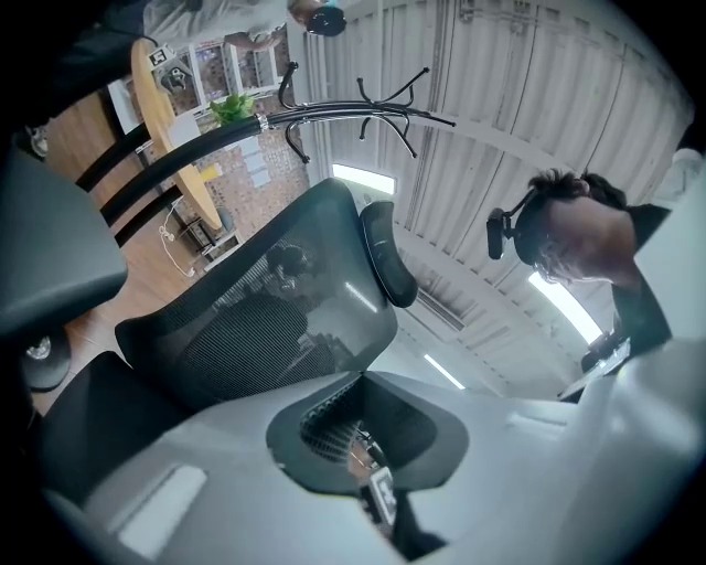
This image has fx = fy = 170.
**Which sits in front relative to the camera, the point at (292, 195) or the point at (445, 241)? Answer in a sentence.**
Depth-wise, of the point at (292, 195) and the point at (445, 241), the nearer is the point at (445, 241).

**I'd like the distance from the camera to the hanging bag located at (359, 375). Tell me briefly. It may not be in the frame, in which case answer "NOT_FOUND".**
NOT_FOUND

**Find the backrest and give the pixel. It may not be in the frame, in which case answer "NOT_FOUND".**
(254, 331)

